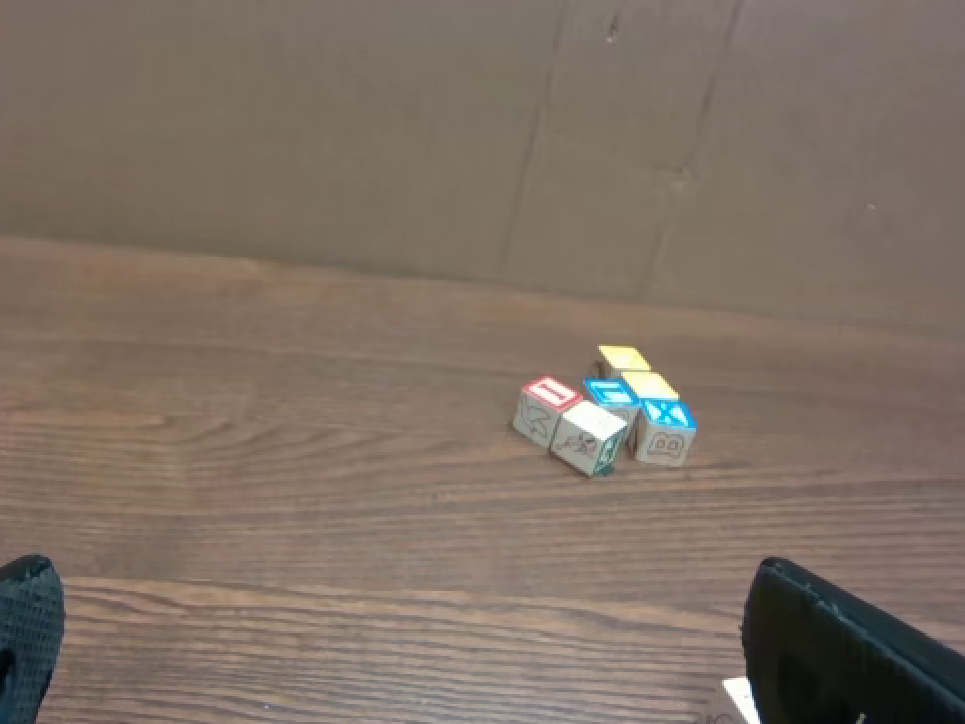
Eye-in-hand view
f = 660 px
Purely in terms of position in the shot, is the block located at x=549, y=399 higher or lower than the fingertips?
higher

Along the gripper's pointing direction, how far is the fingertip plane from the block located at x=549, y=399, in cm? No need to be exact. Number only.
28

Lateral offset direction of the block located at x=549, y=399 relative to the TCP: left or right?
right

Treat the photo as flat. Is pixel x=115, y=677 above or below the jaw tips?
below

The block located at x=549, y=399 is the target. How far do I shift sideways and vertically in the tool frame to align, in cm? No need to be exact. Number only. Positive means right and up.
10, -13

